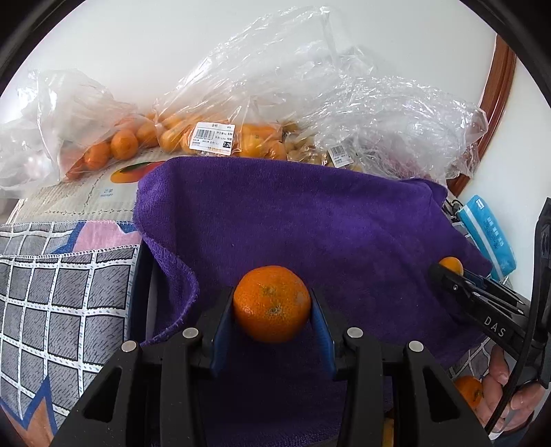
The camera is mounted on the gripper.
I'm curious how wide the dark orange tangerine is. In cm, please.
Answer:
Approx. 4.0 cm
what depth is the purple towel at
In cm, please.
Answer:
Approx. 19.9 cm
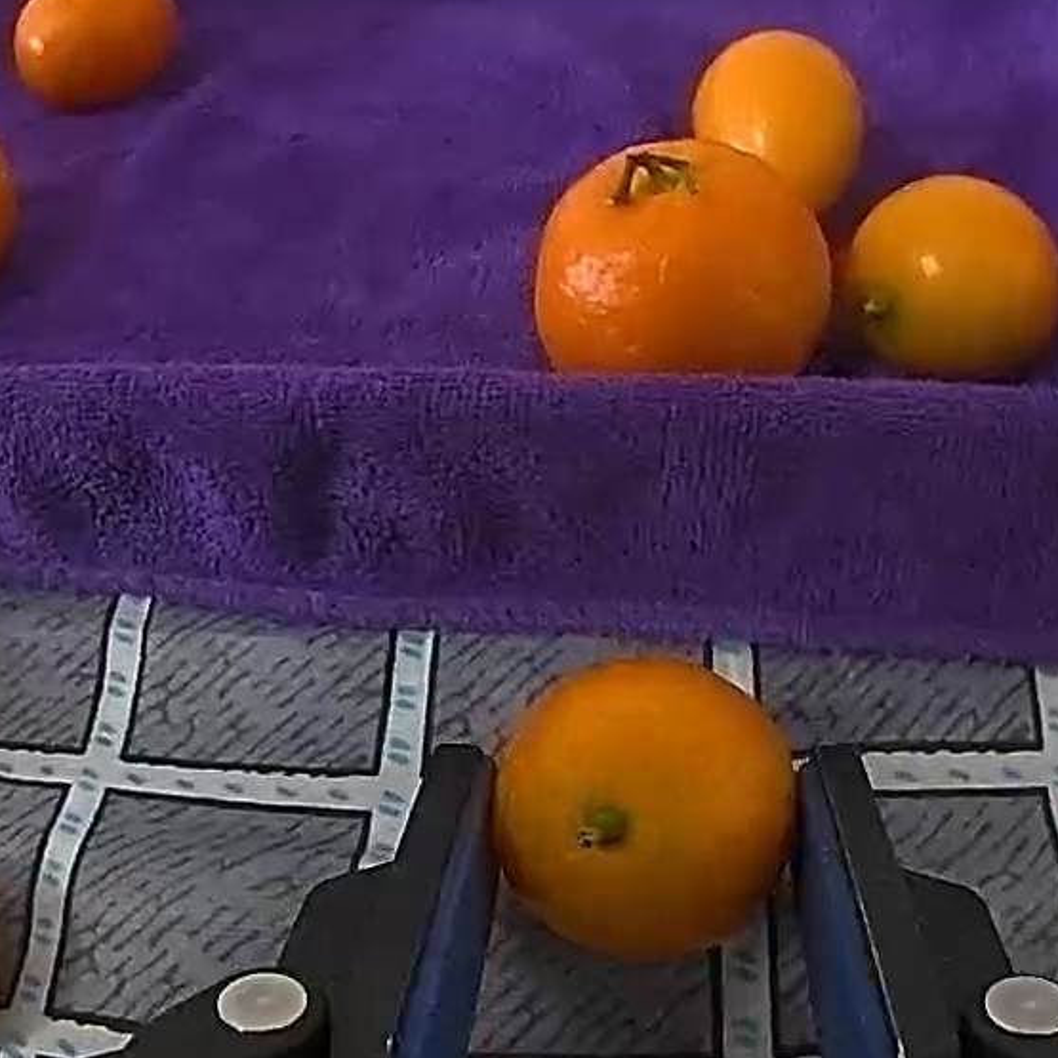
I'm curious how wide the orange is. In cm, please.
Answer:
Approx. 2.9 cm
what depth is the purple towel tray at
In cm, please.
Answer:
Approx. 14.3 cm
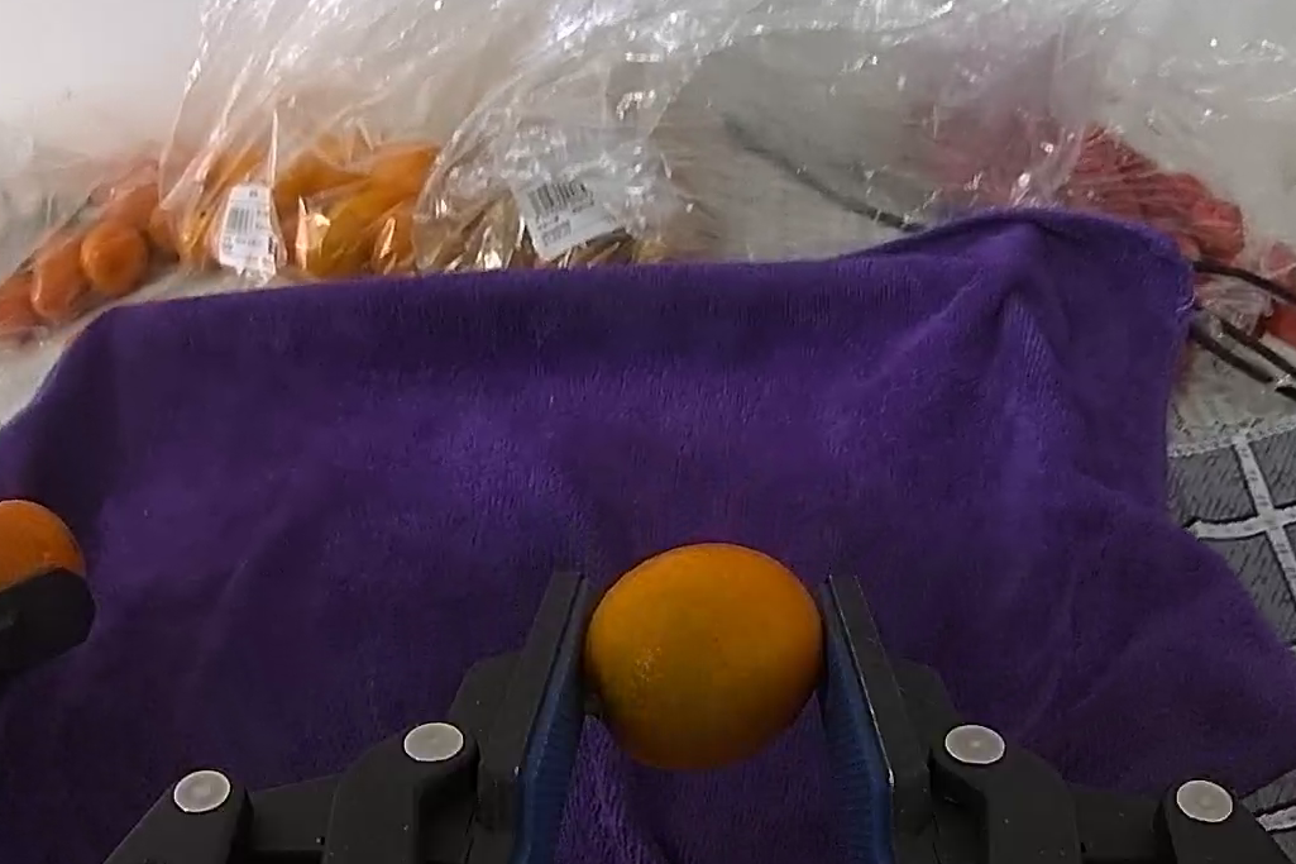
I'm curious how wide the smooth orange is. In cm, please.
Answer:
Approx. 3.2 cm
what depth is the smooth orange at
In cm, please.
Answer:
Approx. 9.5 cm
